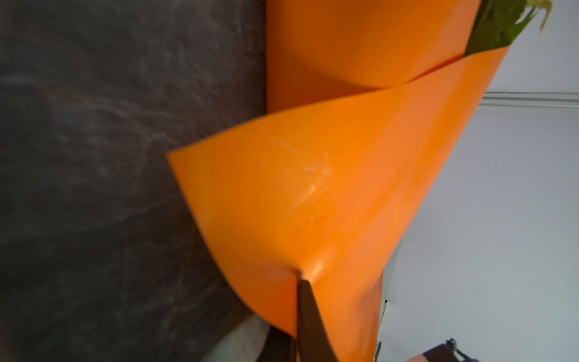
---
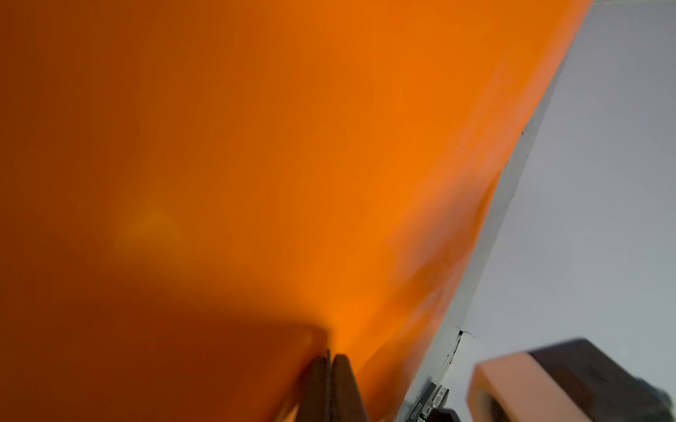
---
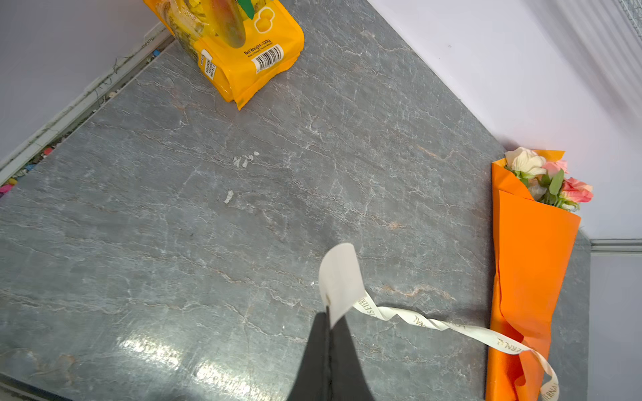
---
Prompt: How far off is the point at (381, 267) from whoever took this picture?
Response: 373 mm.

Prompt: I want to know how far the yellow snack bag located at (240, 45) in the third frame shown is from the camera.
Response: 283 mm.

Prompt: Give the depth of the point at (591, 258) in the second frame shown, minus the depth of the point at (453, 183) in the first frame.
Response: -88 mm.

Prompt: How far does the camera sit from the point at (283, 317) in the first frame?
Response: 70 mm.

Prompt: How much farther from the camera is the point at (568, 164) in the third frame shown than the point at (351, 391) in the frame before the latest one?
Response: 502 mm.

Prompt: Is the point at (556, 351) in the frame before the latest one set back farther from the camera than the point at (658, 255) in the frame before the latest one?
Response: No.

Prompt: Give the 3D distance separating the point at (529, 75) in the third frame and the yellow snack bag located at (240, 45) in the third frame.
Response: 568 mm.

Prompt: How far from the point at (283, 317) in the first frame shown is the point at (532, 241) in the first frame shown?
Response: 861 mm.

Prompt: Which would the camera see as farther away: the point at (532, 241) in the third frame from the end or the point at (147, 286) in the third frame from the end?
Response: The point at (532, 241) in the third frame from the end.

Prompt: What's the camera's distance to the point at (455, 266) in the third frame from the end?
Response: 672 mm.

